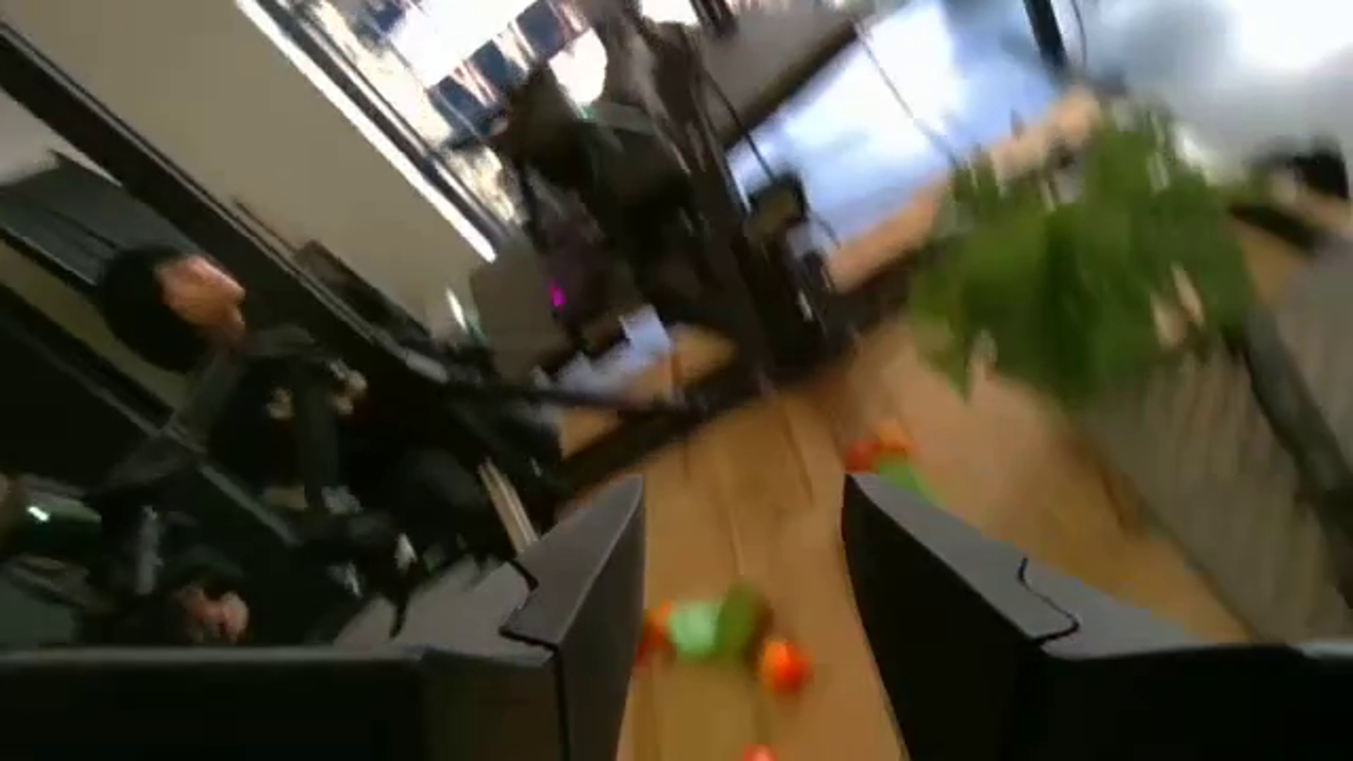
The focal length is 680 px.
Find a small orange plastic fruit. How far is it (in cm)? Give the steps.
Location: (783, 666)
Endpoints: (784, 639), (784, 694)
Apparent span = 694 - 639 = 55 px
Physical span ≈ 3.9 cm
Distance = focal length · physical span / apparent span = 680 · 3.9 / 55 = 48.2 cm
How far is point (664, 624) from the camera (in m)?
0.583
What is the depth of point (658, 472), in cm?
77.3
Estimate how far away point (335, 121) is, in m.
3.139
